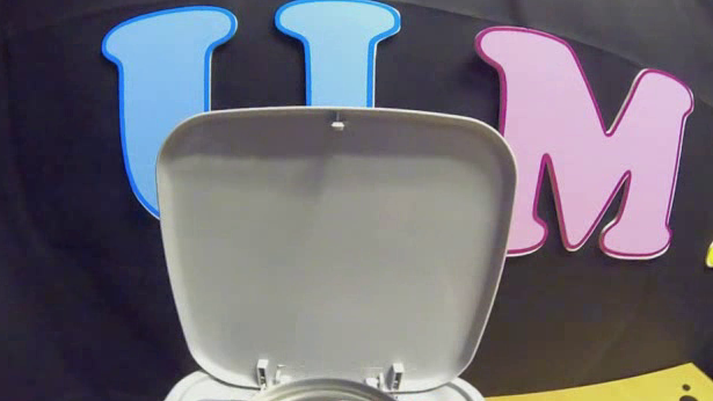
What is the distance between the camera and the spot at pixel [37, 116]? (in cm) Around 35.8 cm.
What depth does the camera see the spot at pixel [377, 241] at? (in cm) 20.2 cm from the camera.
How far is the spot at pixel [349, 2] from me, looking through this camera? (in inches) Roughly 13.9 in.
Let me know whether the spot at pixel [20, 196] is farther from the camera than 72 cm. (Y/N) N
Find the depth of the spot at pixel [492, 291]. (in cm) Depth: 21.4 cm.
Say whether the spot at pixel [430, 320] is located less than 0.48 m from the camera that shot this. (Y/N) Y
